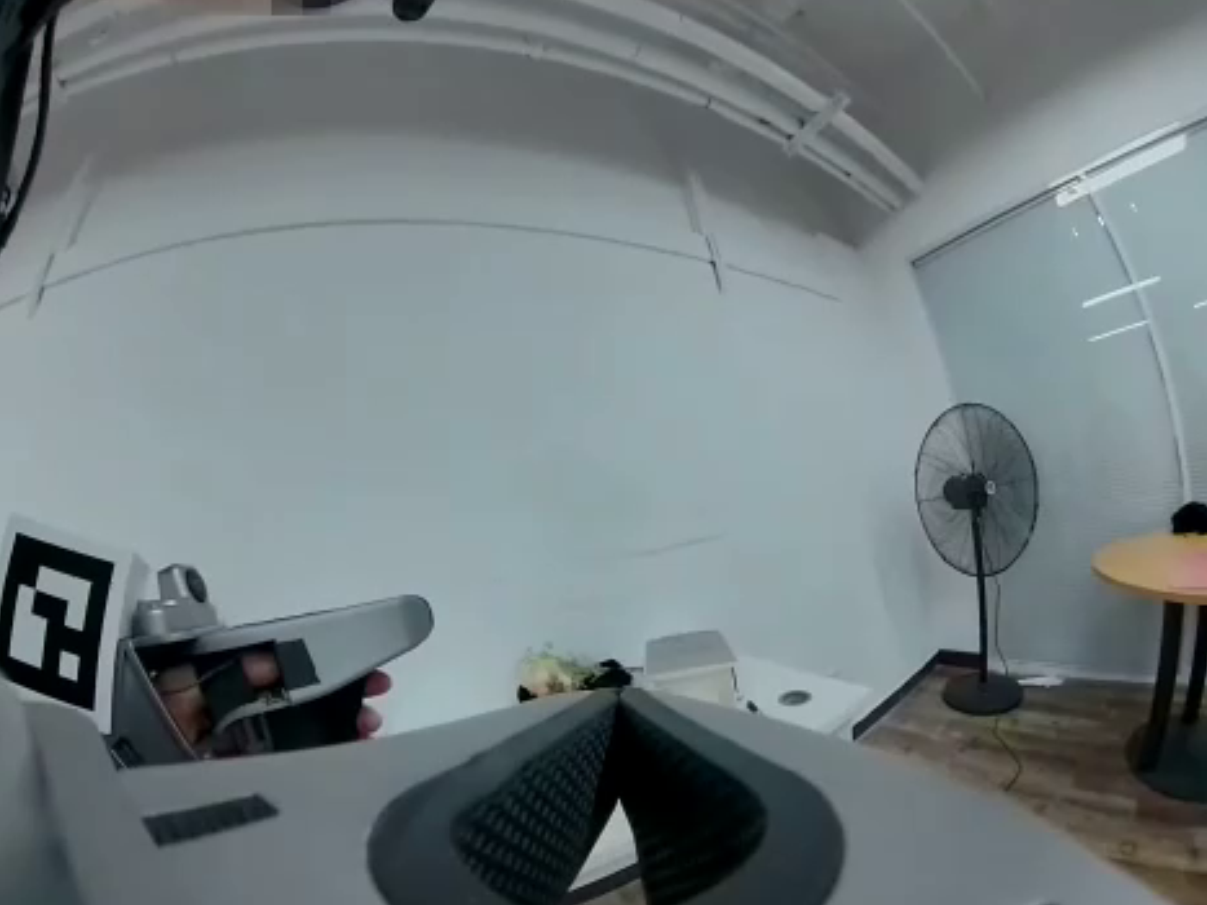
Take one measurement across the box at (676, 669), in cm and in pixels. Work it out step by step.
Actual span ~ 19.6 cm
Edge pixels: (644, 669), (735, 669)
Span in the image = 735 - 644 = 91 px
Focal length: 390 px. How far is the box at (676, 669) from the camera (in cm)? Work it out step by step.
Distance = focal length * actual span / span in the image = 390 * 19.6 / 91 = 84.0 cm
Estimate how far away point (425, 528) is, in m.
0.911
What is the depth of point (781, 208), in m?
1.798
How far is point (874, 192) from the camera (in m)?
1.627
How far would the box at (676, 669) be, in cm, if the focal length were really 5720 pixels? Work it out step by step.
Distance = focal length * actual span / span in the image = 5720 * 19.6 / 91 = 1232.0 cm
